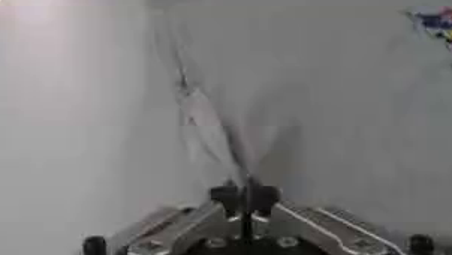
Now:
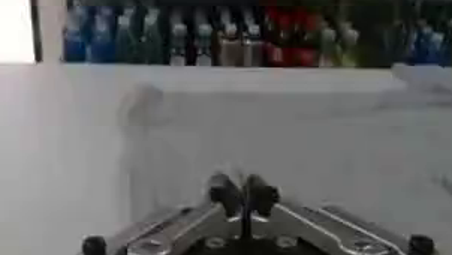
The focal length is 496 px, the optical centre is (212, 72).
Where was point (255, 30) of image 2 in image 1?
out of view
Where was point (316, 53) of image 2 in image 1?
out of view
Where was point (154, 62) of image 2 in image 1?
out of view
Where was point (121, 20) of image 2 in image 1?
out of view
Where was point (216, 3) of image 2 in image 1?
out of view
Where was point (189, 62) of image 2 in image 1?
out of view
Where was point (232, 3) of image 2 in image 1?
out of view
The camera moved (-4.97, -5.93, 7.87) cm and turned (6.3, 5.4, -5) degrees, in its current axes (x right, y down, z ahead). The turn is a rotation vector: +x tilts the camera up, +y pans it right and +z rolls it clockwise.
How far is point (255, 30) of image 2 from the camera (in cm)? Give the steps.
In image 1: out of view, so can't triangulate
Depth: about 139.0 cm
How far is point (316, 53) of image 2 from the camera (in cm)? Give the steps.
In image 1: out of view, so can't triangulate
Depth: about 143.2 cm
